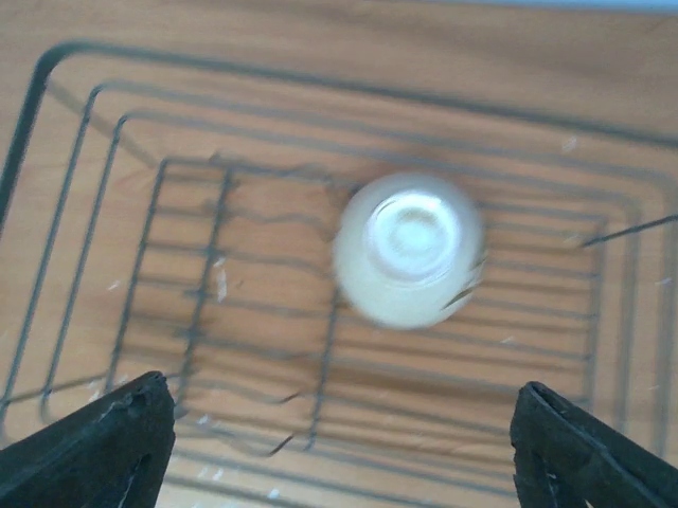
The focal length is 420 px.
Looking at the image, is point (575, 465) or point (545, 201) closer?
point (575, 465)

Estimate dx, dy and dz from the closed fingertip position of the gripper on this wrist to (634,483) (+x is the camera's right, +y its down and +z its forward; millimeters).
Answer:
(39, -1, -40)

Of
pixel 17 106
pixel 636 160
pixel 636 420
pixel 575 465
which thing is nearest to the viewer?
pixel 575 465

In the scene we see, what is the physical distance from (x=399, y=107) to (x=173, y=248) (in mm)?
227

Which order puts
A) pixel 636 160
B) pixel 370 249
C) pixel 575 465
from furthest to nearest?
pixel 636 160, pixel 370 249, pixel 575 465

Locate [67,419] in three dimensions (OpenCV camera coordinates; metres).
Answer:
(-0.046, 0.028, 0.069)

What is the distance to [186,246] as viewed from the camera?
0.347 m

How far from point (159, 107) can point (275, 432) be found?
11.67 inches

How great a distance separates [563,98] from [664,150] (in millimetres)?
92

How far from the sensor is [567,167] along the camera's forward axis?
33.9cm

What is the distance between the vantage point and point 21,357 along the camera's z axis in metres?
0.340

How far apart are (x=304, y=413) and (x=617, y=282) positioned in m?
0.266

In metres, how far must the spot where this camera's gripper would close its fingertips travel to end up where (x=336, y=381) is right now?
0.239

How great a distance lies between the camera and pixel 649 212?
1.083ft

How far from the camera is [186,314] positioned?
13.33 inches

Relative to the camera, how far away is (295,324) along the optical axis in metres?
0.333

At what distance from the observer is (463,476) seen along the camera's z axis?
30.9 cm

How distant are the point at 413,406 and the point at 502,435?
2.75 inches

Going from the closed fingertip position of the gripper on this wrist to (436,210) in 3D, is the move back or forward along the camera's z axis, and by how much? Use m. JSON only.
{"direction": "forward", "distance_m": 0.161}

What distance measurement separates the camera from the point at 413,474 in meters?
0.311

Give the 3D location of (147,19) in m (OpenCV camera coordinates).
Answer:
(-0.179, -0.218, 0.384)

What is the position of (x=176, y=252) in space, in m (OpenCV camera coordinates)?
(-0.136, 0.000, 0.347)

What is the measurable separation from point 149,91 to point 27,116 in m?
0.151

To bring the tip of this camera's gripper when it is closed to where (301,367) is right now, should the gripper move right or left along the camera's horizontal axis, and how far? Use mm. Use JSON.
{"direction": "left", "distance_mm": 31}

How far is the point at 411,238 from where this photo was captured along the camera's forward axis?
25.7cm

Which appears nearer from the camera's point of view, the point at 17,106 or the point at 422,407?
the point at 422,407

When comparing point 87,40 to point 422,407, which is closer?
point 422,407
